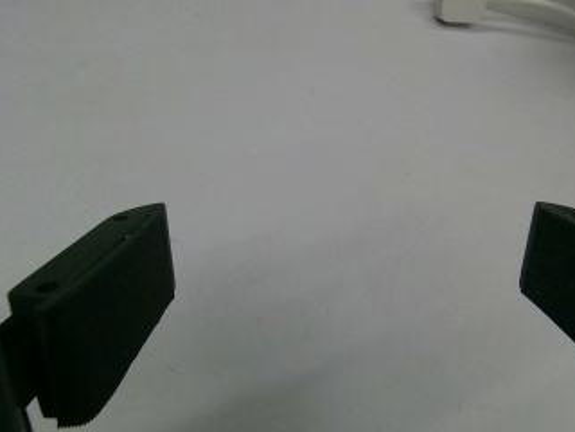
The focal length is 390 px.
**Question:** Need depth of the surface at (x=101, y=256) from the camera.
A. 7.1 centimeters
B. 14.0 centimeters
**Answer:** A

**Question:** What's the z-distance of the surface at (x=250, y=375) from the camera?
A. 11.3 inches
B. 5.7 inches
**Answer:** B

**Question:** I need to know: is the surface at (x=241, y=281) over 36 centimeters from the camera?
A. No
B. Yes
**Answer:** A

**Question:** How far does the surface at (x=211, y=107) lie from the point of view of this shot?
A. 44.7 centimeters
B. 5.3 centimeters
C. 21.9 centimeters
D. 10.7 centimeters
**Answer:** C

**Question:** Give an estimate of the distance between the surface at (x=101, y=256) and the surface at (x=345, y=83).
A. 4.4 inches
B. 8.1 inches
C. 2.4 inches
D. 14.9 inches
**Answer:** B

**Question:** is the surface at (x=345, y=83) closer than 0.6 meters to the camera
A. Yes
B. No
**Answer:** A

